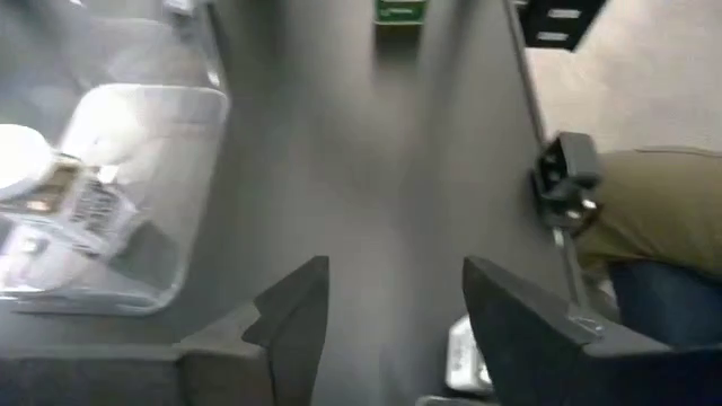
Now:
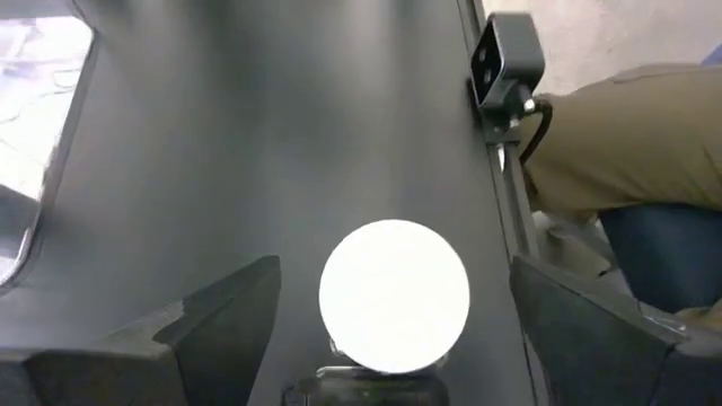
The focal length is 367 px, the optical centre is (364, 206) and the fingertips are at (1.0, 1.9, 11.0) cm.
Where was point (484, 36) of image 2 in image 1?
[553, 145]
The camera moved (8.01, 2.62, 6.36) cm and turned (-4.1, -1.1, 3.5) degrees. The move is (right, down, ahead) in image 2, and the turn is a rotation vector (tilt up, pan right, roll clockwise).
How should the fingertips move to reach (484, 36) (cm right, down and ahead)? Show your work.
Same point in image 1: (553, 145)
Lens distortion: small
With the camera's turn undone = (553, 145) rotated by (4.1, 1.1, -3.5) degrees = (560, 105)
Shift in x = 560 - 484 = 76 px
Pixels from centre = 560 - 364 = 196 px
Depth = (focal length · move right - pixels from centre · move ahead) / shift = (367 · 8.01 - 196 · 6.36) / 76 = (2939.67 - 1246.56) / 76 = 1693.11 / 76 = 22.3 cm
Right of the camera = (x - centre x) · depth / focal length = (484 - 364) · 22.3 / 367 = 7.3 cm
Down from the camera = (y - centre y) · depth / focal length = (36 - 206) · 22.3 / 367 = -10.3 cm
From the fingertips = (right, down, depth) - fingertips = (7.3, -10.3, 22.3) - (1.0, 1.9, 11.0) = (6.3, -12.2, 11.3) cm
Between the fingers? no
